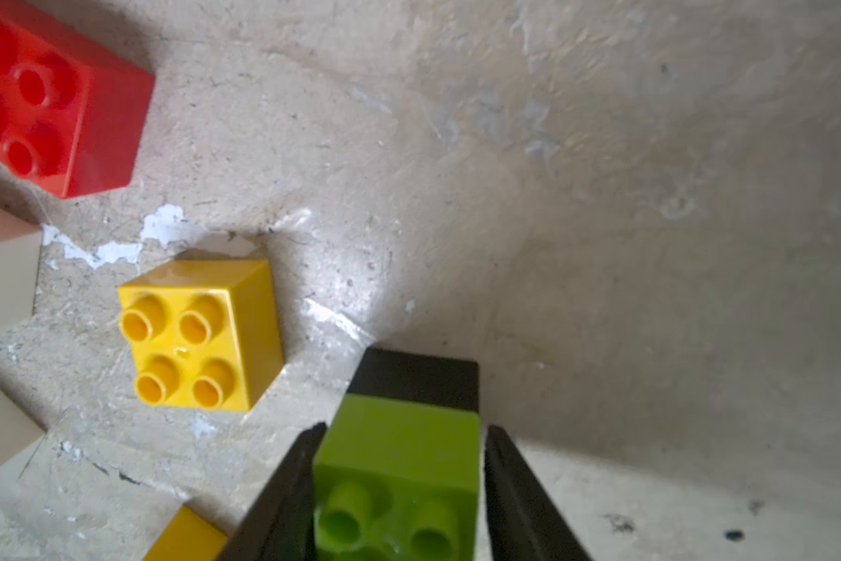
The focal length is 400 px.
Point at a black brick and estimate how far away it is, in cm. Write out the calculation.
Pixel: (418, 370)
Endpoints: (356, 369), (478, 387)
Size in the image = √((478 - 356)² + (387 - 369)²) = 123 px
Actual size ≈ 3.1 cm
Distance from the camera = focal length × actual size / size in the image = 400 × 3.1 / 123 = 10.1 cm
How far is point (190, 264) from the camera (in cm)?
11.2
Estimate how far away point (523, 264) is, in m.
0.100
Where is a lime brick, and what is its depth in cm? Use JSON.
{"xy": [395, 460], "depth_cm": 7.8}
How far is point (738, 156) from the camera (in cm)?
8.6
